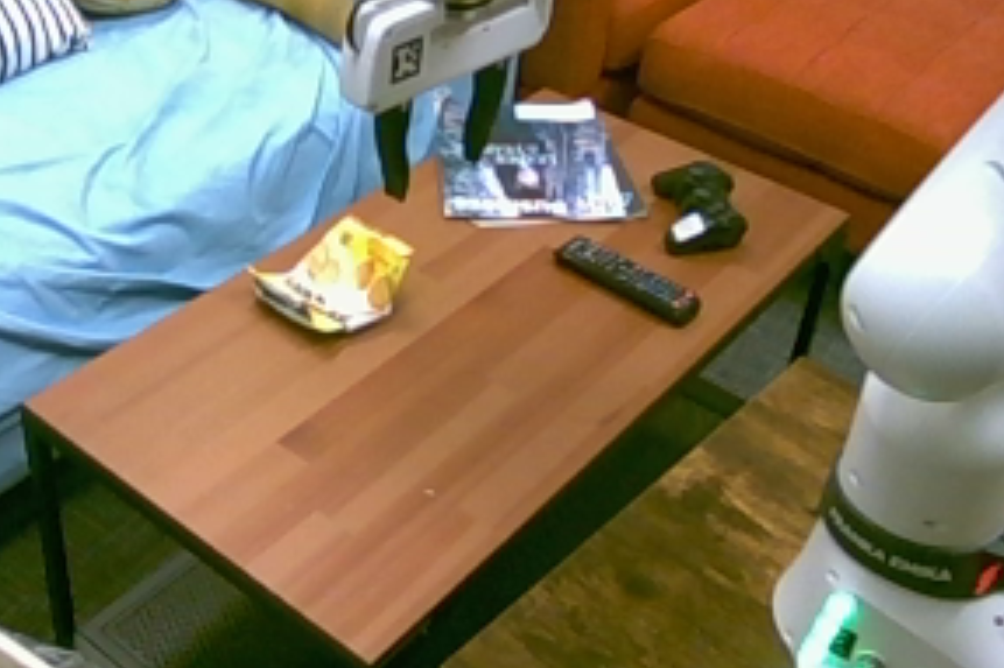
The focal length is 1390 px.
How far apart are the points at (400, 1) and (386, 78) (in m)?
0.056
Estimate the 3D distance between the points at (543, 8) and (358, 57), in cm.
18.6
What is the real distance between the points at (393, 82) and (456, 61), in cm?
6.7
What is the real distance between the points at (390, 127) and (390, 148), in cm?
2.2
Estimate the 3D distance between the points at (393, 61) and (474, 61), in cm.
9.2
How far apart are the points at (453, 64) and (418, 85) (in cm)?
3.7
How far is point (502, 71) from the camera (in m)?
1.110
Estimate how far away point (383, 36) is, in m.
0.984
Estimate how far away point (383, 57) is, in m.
0.993
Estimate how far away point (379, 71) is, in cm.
99.8
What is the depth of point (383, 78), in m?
1.004
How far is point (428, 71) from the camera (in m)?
1.036
